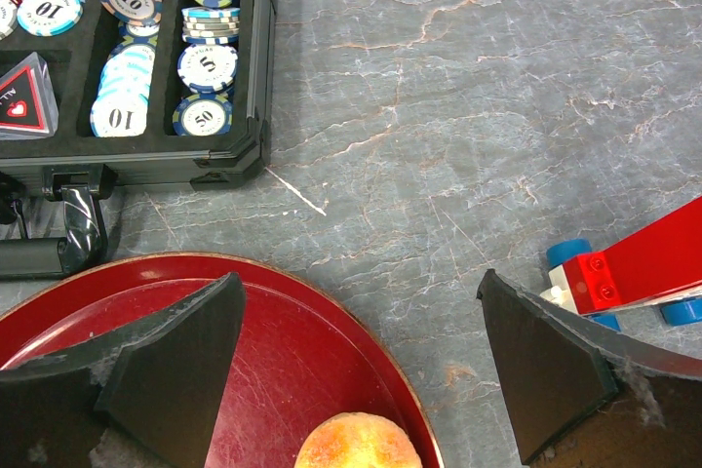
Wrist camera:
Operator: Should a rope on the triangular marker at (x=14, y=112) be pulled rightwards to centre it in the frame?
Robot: yes
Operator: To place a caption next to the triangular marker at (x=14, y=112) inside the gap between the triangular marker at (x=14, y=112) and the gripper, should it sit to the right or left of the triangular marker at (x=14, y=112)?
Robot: right
